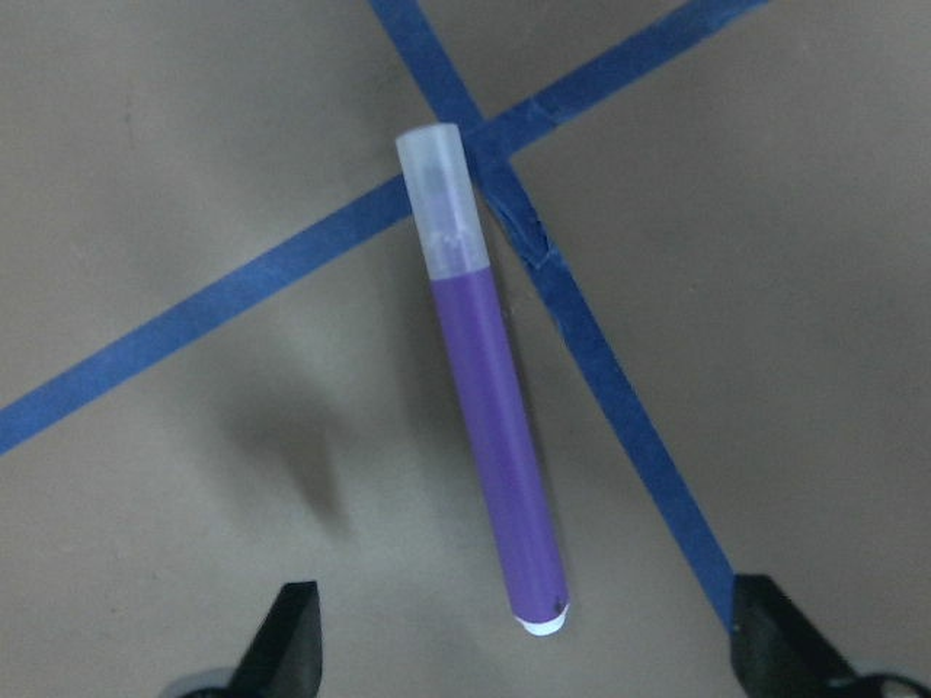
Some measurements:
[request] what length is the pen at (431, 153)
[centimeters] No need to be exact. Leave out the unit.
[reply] 13
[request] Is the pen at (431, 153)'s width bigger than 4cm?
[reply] no
